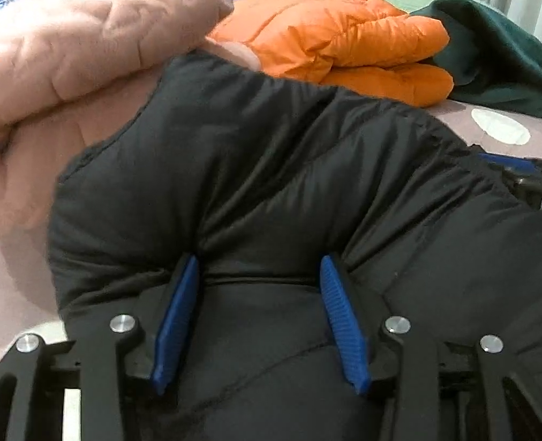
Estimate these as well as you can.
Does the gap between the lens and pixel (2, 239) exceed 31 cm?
No.
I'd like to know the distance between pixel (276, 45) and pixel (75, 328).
20.1 cm.
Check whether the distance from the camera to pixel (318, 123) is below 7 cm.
No.
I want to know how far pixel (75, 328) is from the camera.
9.4 cm.
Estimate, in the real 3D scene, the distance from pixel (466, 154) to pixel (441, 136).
1.5 cm.
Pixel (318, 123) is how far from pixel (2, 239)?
19.4 cm.
